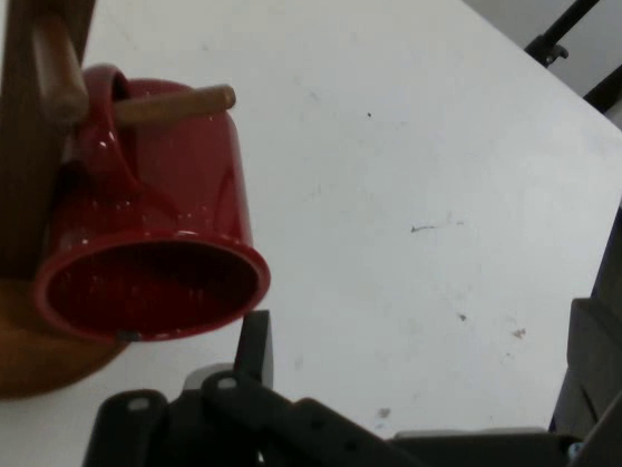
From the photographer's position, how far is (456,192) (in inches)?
20.91

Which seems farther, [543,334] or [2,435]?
[543,334]

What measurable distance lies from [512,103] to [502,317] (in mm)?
228

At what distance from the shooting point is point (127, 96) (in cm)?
27.4

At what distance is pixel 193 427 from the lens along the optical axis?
131mm

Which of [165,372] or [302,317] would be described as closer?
[165,372]

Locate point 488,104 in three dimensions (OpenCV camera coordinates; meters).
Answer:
(0.157, -0.115, 0.604)

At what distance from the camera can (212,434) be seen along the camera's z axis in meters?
0.131

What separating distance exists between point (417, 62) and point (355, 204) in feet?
0.584

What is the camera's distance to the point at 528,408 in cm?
45.5

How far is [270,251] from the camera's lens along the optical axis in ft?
1.398

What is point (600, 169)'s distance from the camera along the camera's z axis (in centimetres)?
62.9

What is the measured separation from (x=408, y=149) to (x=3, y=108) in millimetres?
355

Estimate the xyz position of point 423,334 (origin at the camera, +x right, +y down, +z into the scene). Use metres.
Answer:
(0.074, 0.067, 0.446)

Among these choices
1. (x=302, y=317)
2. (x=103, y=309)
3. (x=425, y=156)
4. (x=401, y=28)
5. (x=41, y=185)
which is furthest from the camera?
(x=401, y=28)

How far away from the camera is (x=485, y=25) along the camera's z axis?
658 mm

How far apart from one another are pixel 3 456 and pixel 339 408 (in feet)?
0.584

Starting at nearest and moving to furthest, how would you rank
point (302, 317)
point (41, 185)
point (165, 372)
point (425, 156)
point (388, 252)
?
point (41, 185) < point (165, 372) < point (302, 317) < point (388, 252) < point (425, 156)

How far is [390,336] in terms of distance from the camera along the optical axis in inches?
17.07

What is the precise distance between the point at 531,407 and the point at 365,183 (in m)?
0.192

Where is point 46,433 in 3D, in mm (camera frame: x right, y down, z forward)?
(-125, 95, 319)

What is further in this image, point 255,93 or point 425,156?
point 425,156

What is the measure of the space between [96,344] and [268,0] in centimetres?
32.7
